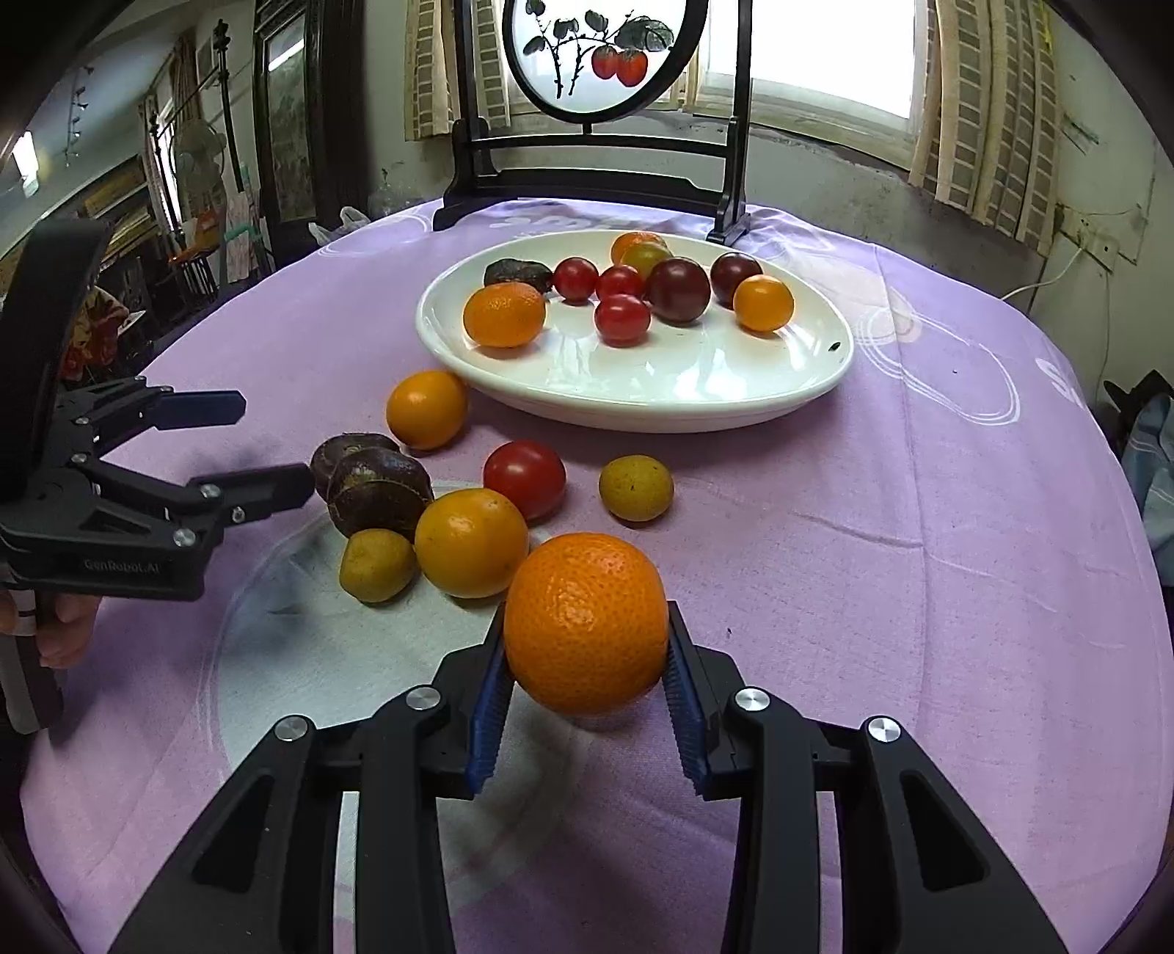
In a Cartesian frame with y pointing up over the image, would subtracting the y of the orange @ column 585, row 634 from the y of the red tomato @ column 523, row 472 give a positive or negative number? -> positive
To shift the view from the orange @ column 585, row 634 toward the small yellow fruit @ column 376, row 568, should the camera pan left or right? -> left
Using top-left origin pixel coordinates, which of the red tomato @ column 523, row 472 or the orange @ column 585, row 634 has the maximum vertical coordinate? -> the orange
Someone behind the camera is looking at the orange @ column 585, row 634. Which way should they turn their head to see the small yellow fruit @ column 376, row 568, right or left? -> left
